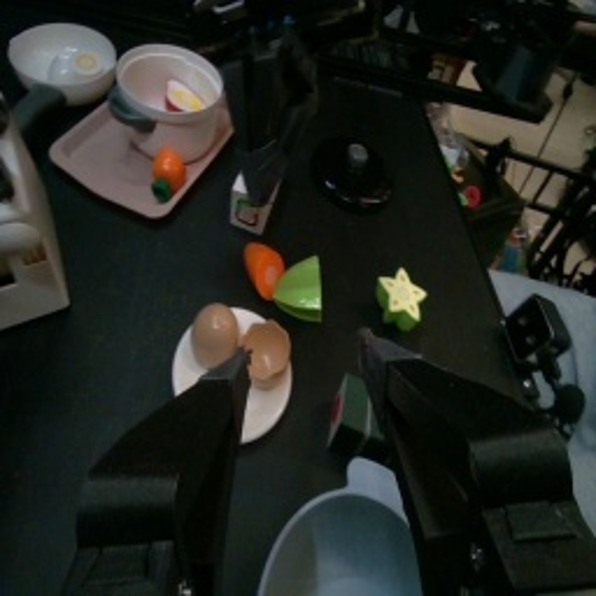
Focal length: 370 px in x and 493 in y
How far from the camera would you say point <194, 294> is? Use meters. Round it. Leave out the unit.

0.33

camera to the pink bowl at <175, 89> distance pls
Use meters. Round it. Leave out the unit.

0.42

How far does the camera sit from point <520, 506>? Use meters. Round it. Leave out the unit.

0.07

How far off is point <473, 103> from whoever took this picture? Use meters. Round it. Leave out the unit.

0.63

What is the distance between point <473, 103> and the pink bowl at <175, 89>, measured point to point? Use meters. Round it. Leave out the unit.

0.50

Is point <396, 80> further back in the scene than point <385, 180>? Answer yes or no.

Yes.

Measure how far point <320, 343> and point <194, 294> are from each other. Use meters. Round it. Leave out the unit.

0.12

